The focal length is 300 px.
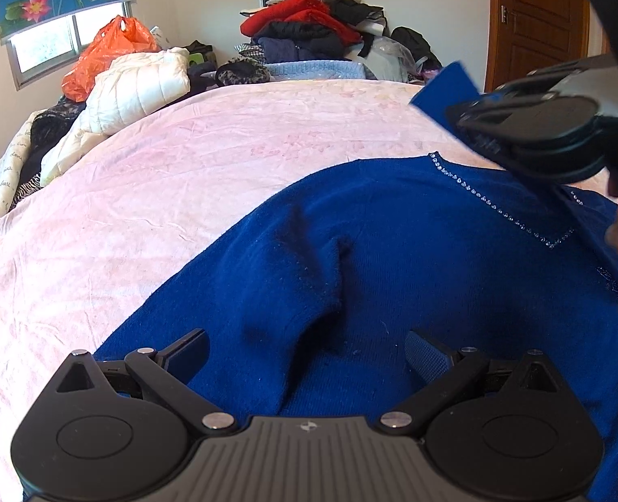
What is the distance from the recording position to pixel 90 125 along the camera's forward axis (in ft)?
1.85

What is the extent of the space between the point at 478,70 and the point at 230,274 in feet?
8.21

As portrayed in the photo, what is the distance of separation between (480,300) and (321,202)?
0.511ft

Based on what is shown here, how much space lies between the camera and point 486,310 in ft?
0.57

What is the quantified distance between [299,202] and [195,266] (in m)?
0.10

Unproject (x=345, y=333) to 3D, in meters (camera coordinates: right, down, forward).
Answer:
(0.021, 0.048, 0.173)

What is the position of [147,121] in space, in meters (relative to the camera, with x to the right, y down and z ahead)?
(-0.351, -0.283, 0.552)

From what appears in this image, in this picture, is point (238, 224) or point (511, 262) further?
point (238, 224)

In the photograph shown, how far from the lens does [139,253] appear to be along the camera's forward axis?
24.3cm

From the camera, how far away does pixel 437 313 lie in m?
0.18

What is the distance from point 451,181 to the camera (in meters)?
0.28

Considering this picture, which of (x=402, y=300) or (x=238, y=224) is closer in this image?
(x=402, y=300)

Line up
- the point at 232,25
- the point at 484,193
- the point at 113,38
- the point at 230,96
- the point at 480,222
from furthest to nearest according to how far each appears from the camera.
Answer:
the point at 232,25 > the point at 113,38 > the point at 230,96 > the point at 484,193 > the point at 480,222

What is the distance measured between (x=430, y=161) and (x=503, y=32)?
2313mm

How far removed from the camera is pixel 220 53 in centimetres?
222.7

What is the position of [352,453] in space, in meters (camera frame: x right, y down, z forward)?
(0.009, 0.039, 0.049)

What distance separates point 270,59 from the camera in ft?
4.74

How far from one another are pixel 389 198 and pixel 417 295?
0.352 ft

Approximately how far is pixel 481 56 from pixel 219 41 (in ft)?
7.16

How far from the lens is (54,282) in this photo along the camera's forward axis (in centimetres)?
22.2

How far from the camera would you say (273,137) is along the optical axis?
1.295ft

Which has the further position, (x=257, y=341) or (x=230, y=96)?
(x=230, y=96)

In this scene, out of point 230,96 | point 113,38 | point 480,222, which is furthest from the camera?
point 113,38
